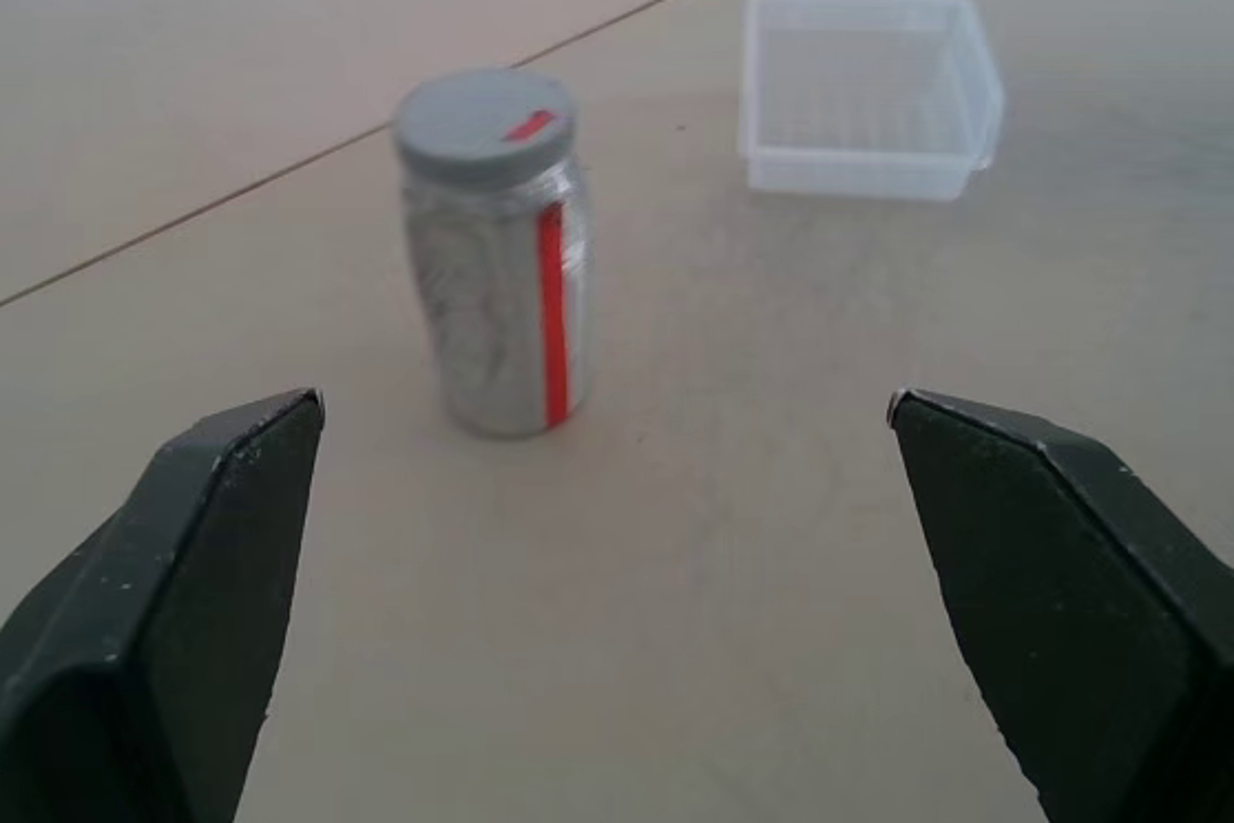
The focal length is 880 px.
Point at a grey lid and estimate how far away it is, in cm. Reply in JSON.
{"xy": [474, 127], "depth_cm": 23.1}
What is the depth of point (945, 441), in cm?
9.3
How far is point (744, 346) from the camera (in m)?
0.301
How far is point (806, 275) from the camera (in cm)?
32.3
